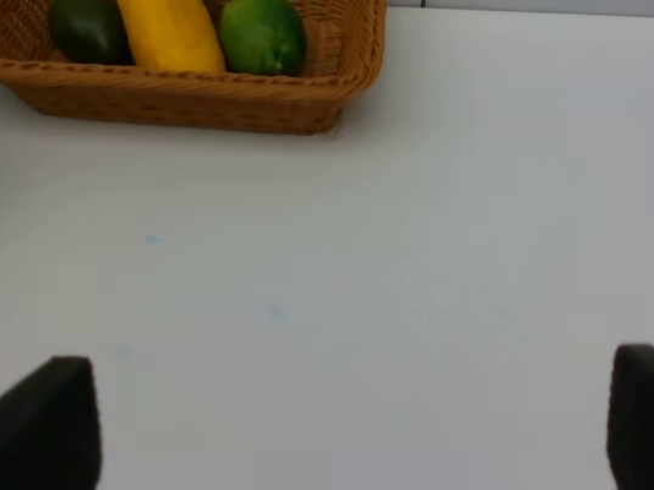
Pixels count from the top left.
Can you tell how far the orange-tan basket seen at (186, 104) is from the camera? Roughly is fine.
Answer: 51 cm
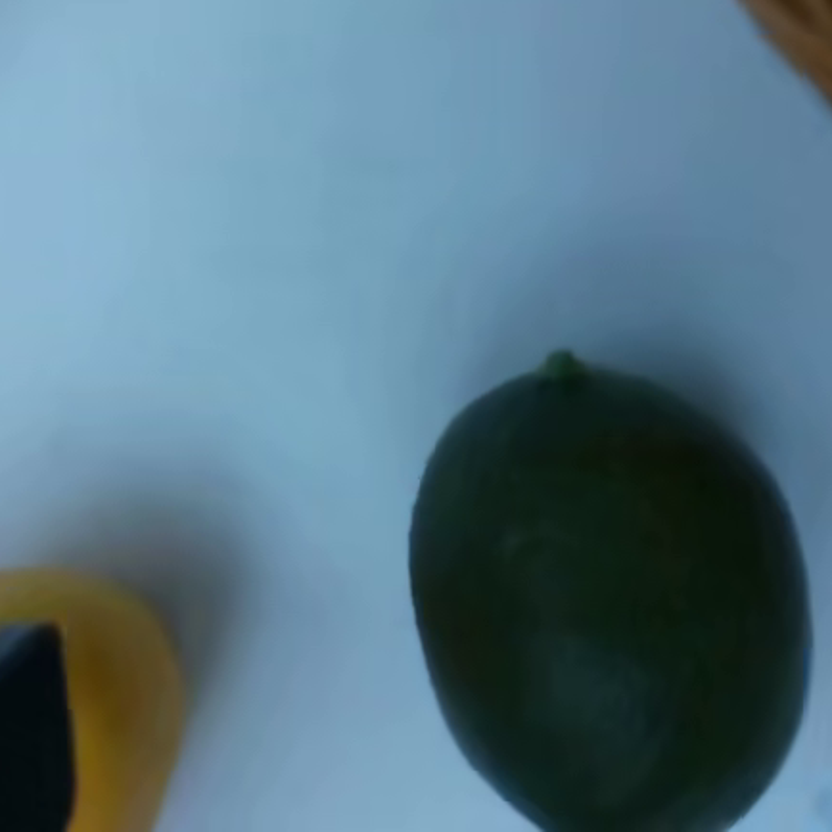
Can you tell how far the avocado seen at (608, 593) is from the camera? Roughly is fine.
Answer: 15 cm
